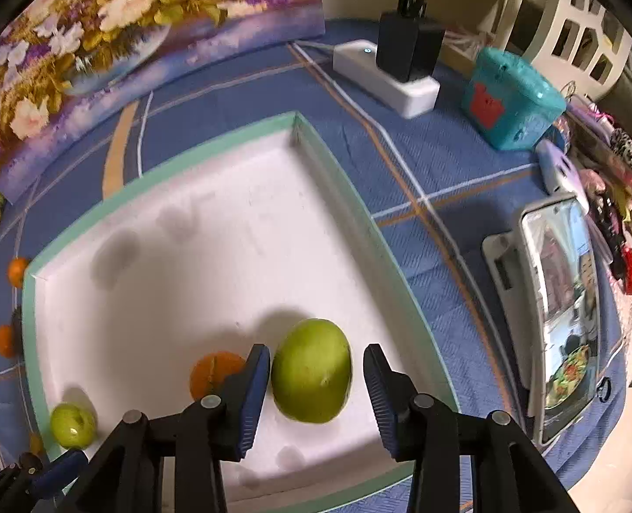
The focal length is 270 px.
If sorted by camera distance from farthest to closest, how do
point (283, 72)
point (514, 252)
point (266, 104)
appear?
point (283, 72), point (266, 104), point (514, 252)

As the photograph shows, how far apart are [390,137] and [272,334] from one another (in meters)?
0.169

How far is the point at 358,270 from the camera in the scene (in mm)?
157

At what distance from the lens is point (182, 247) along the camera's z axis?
0.549ft

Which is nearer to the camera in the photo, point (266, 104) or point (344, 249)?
point (344, 249)

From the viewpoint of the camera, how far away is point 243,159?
7.44 inches

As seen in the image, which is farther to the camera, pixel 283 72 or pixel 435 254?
pixel 283 72

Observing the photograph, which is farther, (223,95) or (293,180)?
(223,95)

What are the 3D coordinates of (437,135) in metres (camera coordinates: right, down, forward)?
(0.105, -0.108, 0.201)

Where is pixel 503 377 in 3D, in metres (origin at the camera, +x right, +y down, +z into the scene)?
(0.121, 0.074, 0.128)

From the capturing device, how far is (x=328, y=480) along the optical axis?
112 millimetres

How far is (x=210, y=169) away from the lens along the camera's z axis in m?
0.182

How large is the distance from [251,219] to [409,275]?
10.7cm

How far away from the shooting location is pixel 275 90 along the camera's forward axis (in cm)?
23.0

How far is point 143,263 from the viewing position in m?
0.164

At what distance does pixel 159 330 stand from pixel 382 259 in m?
0.142

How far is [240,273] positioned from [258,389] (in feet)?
0.285

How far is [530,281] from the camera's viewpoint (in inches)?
4.34

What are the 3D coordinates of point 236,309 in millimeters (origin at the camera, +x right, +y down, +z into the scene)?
(-47, 31, 151)

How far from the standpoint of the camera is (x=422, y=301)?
0.150m

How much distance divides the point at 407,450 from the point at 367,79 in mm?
278

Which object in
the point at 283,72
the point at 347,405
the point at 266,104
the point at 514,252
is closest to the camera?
the point at 347,405
